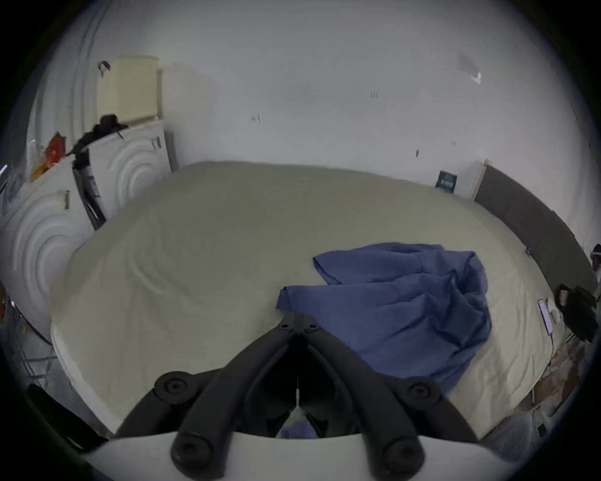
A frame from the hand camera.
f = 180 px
<question>Pixel (210, 106) from pixel (266, 254), distance? [cm] Tell me briefly.</question>
<answer>About 101.4 cm.</answer>
<question>Of pixel (210, 106) and pixel (416, 333), which has the smaller depth? Answer in a sentence.</question>
<answer>Pixel (416, 333) is closest.</answer>
<question>What's the distance from my viewpoint to pixel (235, 150)? [cm] Answer in a sentence.</question>
<answer>Its depth is about 91.7 cm.</answer>
<question>Estimate the camera's range to pixel (211, 338). [cm] Answer in a sentence.</question>
<answer>I'd say 19.2 cm.</answer>
<question>Say which is more distant from the camera: pixel (266, 254) or pixel (268, 223). Answer in a sentence.</question>
<answer>It's pixel (268, 223).</answer>
<question>Can you tell how far pixel (448, 236) is from the camera? [cm] Answer in a sentence.</question>
<answer>I'd say 41.2 cm.</answer>
